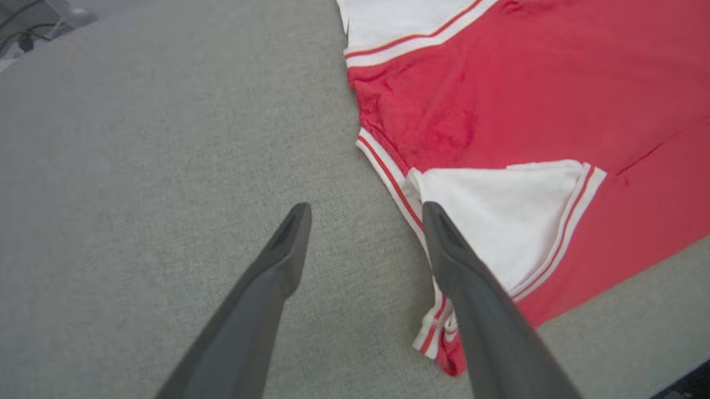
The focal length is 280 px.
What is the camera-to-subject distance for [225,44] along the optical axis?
245 millimetres

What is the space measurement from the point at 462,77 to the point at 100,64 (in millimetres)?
325

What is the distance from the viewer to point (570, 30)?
0.245 m

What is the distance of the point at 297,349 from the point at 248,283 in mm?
134

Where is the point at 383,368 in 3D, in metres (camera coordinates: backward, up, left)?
(-0.179, -0.108, -0.018)

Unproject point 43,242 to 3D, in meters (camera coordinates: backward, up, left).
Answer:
(-0.198, -0.032, 0.233)

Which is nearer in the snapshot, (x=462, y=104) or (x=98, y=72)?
(x=462, y=104)

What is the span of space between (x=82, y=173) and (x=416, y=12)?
1.001 feet

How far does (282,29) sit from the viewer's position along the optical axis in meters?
0.249

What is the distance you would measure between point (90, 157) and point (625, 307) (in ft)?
1.379

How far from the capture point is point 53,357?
0.576 ft

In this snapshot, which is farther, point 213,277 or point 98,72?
point 98,72

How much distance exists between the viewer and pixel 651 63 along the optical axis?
0.238 m

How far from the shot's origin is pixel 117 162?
0.213 metres

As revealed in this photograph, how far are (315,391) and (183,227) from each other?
142 millimetres

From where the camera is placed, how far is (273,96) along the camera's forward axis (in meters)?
0.225

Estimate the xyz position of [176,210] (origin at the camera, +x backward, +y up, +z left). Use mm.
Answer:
(-200, -8, 129)

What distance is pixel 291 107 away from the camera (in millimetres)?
222

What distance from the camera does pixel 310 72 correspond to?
23.2 centimetres

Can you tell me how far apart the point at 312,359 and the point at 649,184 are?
0.276 m

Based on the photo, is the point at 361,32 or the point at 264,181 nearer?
the point at 264,181
